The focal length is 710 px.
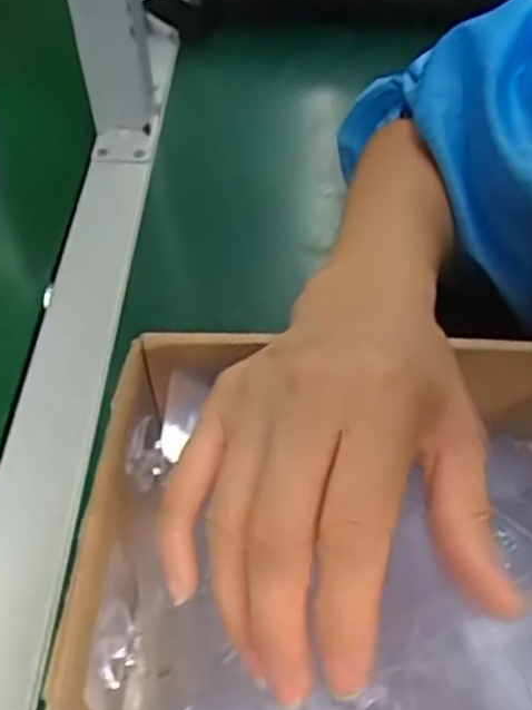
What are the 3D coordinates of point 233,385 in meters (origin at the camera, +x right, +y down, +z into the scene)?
(-0.010, 0.010, 0.221)

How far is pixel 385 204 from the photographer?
0.350 m

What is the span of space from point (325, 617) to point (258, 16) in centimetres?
57.3

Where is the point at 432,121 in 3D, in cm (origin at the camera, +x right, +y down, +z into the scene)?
(8.0, -11.1, 34.8)

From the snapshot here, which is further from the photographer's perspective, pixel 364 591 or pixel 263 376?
pixel 263 376

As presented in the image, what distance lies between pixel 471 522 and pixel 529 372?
0.384 ft

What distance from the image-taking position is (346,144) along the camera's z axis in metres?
0.433

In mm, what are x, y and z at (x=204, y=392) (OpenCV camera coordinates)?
(-26, 16, 296)

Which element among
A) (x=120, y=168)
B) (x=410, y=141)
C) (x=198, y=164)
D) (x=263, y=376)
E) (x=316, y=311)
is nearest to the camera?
(x=263, y=376)

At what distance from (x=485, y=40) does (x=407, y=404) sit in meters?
0.210

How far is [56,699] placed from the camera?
204 mm

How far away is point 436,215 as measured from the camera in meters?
0.339

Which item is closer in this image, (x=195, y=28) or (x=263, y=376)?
(x=263, y=376)

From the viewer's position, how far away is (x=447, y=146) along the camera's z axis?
0.345m

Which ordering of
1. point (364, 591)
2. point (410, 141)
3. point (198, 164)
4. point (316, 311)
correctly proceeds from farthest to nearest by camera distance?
1. point (198, 164)
2. point (410, 141)
3. point (316, 311)
4. point (364, 591)

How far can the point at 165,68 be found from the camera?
0.638m

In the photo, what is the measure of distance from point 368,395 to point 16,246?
0.442 m

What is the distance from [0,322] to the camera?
612mm

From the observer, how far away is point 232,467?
0.678 feet

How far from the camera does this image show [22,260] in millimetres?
580

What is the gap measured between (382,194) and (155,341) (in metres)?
0.141

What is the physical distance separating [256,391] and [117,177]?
0.332m

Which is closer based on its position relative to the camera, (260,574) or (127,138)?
(260,574)
